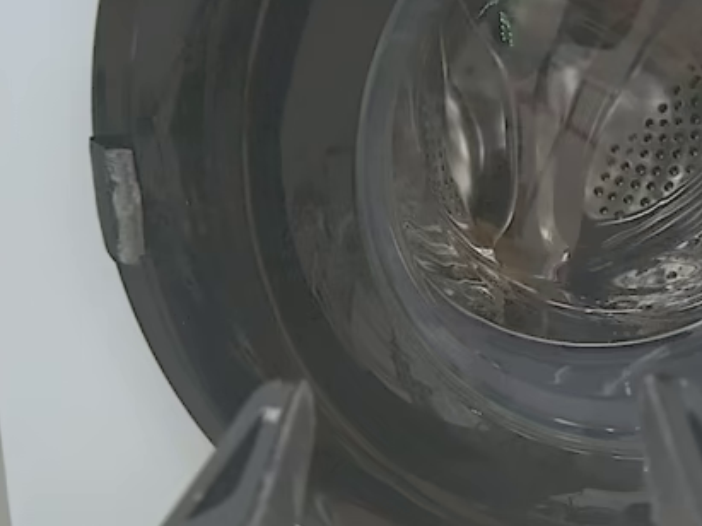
[request] Of the point at <542, 96> and the point at <325, 82>, which lies nearer to the camera?
[reply] The point at <325, 82>.
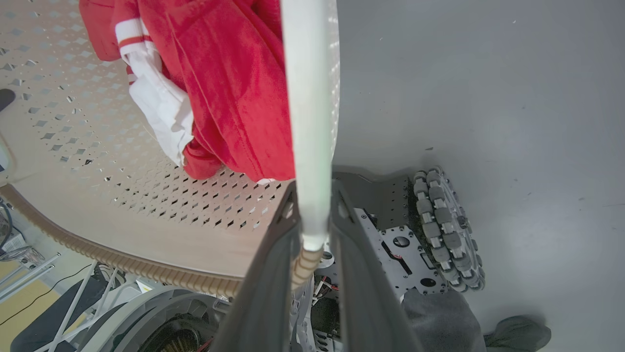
[request] Of the point at <413, 138> and the point at <468, 48>, which lies nearer to the camera?
[reply] The point at <468, 48>.
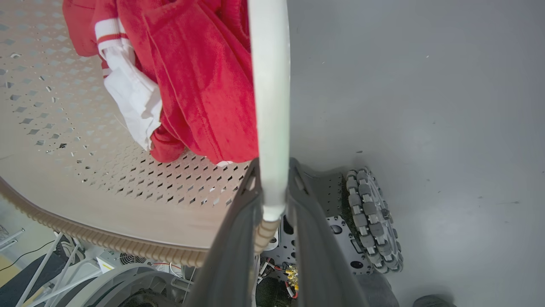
[request] Of the point at <409, 90> and the point at <419, 250>, which lies nearer to the camera?
[reply] The point at <409, 90>.
